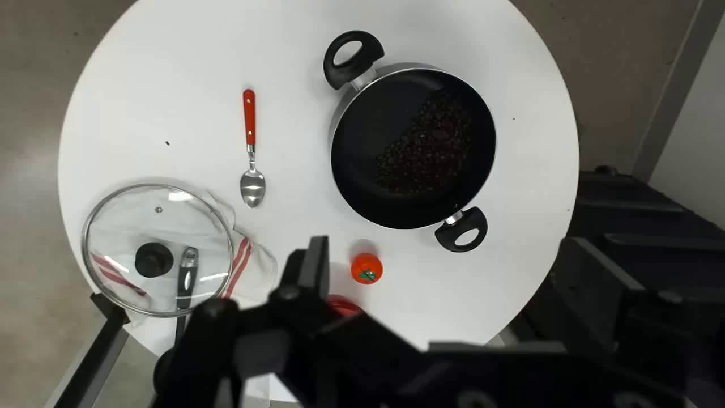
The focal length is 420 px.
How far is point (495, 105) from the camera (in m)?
0.684
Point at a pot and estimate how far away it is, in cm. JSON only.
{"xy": [411, 129], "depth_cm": 67.5}
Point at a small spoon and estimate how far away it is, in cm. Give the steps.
Location: (252, 186)
Endpoints: (252, 91), (252, 207)
Apparent size = 207 - 91 = 116 px
Physical size: about 19.1 cm
Depth = focal length * physical size / apparent size = 420 * 19.1 / 116 = 69.2 cm
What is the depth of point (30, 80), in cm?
122.7
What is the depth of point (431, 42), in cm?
63.1
